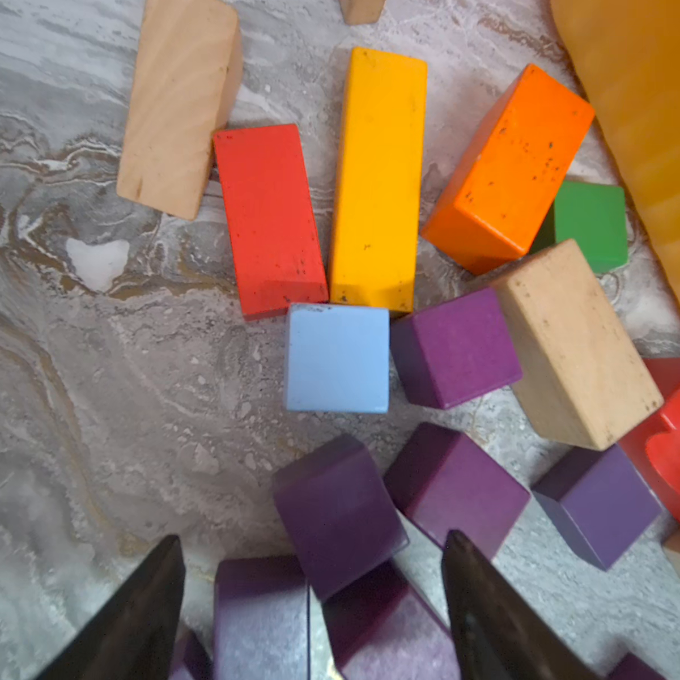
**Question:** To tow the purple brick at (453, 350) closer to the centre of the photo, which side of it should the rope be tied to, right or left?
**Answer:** left

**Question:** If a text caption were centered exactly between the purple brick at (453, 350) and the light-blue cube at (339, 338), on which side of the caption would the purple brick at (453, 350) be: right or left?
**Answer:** right

